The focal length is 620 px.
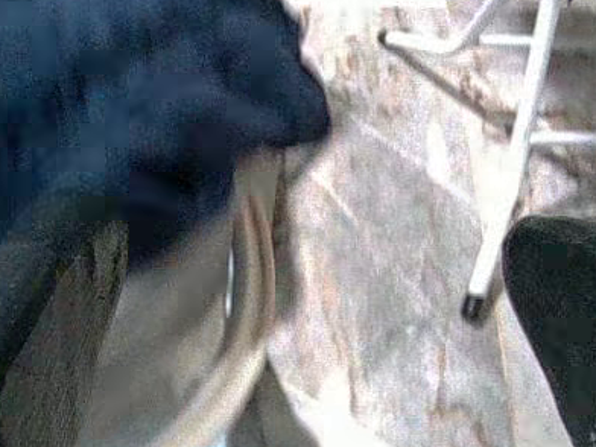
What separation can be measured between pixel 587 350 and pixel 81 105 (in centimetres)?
11.5

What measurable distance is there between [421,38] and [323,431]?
2.630ft

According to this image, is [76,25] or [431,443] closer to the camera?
[76,25]

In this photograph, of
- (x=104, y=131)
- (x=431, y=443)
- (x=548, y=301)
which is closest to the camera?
(x=548, y=301)

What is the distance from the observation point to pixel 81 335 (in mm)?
79

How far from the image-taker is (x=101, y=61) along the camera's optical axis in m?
0.140

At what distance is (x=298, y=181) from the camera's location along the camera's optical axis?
988 mm

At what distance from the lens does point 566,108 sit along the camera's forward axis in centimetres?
111.7

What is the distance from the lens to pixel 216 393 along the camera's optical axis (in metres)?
0.269

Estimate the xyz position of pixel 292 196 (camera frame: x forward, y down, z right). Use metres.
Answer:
(0.971, -0.042, -0.009)

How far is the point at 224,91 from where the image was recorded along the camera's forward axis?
145 millimetres

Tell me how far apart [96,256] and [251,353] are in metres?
0.223

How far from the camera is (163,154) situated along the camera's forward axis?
0.441 feet

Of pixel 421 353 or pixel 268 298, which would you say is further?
pixel 421 353

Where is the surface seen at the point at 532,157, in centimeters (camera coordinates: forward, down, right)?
(103.9, -11.1, 39.2)

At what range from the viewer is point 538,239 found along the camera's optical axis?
0.093 meters

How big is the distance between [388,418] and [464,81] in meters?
0.660

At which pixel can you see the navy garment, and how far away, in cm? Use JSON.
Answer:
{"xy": [49, 44], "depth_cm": 13.9}
